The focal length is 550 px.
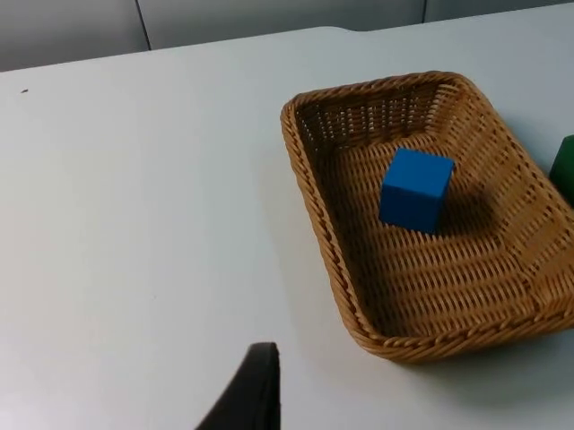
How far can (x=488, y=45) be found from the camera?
28.35 inches

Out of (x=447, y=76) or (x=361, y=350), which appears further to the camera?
(x=447, y=76)

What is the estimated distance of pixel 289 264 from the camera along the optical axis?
504 mm

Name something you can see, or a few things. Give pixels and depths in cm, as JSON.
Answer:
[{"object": "blue cube", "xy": [414, 188], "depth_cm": 46.9}]

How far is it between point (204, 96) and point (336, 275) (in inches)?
14.56

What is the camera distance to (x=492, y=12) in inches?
33.14

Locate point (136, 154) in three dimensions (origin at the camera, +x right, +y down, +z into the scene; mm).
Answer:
(-174, -80, 624)

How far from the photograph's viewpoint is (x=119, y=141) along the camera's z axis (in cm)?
64.2

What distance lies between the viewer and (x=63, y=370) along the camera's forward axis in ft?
1.478

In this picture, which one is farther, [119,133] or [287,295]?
[119,133]

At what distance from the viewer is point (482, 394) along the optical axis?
41.3 cm

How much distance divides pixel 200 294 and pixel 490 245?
262mm

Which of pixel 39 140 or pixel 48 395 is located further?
pixel 39 140

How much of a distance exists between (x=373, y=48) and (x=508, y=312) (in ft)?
1.394

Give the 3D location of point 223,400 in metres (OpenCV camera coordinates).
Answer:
(-0.010, 0.027, 0.085)

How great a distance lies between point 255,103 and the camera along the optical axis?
26.49 inches

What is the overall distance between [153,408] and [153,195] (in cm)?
23.4

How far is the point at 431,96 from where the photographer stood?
0.575 meters
